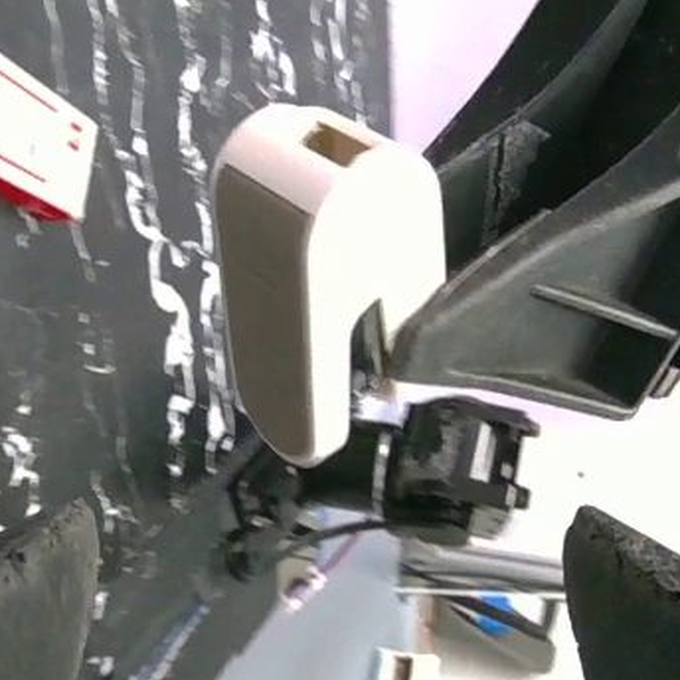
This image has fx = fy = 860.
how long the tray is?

The overall length of the tray works out to 0.06 metres.

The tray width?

The real width of the tray is roughly 0.04 metres.

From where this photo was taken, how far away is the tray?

The estimated depth of the tray from the camera is 0.14 metres.

